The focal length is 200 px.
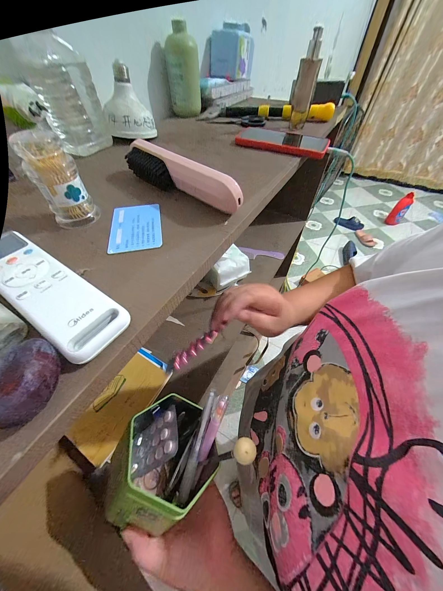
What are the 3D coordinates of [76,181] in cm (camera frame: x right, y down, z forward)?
(-15.0, -11.7, 21.0)

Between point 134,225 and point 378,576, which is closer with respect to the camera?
point 378,576

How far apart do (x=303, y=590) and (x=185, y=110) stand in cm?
77.4

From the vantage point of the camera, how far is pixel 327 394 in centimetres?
18.4

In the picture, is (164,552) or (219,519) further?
(219,519)

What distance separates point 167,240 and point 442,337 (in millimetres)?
243

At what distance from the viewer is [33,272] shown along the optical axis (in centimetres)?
16.4

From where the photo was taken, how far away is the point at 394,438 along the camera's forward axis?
0.458 ft

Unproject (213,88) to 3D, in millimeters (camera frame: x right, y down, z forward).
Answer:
(-19, -522, 512)

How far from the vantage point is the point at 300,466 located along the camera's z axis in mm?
167

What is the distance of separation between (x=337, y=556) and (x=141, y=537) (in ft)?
0.591

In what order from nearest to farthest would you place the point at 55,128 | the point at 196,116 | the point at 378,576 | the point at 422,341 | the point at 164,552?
the point at 378,576 → the point at 422,341 → the point at 164,552 → the point at 55,128 → the point at 196,116

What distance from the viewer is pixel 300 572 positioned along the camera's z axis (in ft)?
0.447

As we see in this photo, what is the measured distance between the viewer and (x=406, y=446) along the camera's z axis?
133 millimetres

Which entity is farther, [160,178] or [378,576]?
[160,178]

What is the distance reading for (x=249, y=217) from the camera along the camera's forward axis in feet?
0.831

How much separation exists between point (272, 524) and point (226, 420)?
1070 millimetres

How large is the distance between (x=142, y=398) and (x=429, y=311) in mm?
465

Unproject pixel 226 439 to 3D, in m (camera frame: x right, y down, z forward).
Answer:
(0.026, 0.764, 1.080)

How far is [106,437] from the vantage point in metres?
0.381

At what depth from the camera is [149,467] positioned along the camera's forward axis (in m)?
0.223

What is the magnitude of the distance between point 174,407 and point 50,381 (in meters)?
0.170

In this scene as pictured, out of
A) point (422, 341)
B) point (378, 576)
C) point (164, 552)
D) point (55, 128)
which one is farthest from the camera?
point (55, 128)
